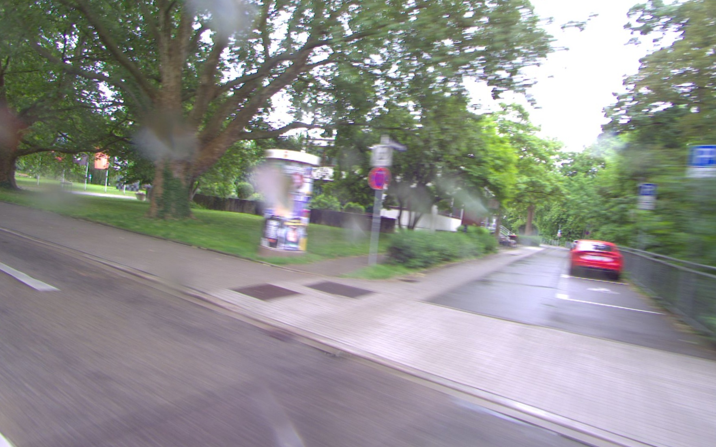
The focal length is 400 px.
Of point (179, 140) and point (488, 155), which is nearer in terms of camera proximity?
point (179, 140)

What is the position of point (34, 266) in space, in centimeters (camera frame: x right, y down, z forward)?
(-584, 75, 745)

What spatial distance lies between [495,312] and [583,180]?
42.5 meters

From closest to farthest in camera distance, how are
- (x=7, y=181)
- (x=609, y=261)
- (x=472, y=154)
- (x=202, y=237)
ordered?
(x=202, y=237) → (x=609, y=261) → (x=472, y=154) → (x=7, y=181)

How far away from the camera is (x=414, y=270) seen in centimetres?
1238

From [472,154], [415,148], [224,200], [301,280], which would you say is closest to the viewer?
[301,280]

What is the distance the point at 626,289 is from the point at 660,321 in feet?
17.4

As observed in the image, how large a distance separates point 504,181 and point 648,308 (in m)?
12.1

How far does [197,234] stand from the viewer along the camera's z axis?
13532 millimetres

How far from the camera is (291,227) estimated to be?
10.8 m

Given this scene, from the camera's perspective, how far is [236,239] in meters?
13.5

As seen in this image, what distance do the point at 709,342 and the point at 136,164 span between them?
37.9 metres

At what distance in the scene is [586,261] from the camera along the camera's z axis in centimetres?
1489

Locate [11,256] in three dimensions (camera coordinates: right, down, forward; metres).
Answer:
(-6.75, 0.62, 8.04)

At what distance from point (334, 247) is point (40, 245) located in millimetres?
8477

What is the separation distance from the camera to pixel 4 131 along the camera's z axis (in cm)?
2572

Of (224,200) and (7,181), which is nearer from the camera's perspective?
(7,181)

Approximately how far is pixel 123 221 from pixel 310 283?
393 inches

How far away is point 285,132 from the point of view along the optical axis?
760 inches

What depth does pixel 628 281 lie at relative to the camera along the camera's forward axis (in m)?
15.0

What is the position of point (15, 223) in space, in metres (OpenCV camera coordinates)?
(-10.94, -0.01, 13.20)

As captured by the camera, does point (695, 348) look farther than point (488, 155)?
No

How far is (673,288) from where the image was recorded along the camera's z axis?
8919mm
